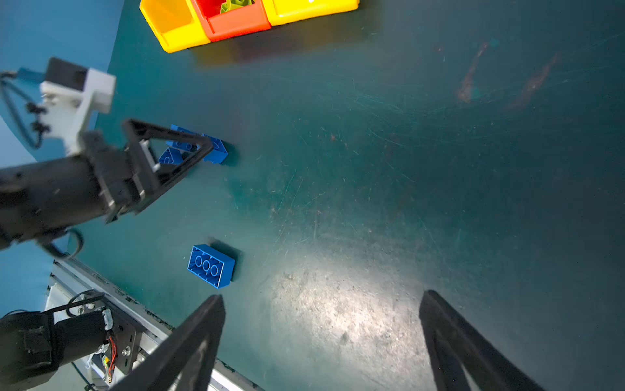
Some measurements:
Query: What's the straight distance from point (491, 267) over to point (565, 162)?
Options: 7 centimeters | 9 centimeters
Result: 9 centimeters
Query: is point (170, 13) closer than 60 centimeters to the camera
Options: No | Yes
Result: Yes
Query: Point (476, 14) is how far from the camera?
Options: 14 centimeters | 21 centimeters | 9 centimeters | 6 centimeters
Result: 21 centimeters
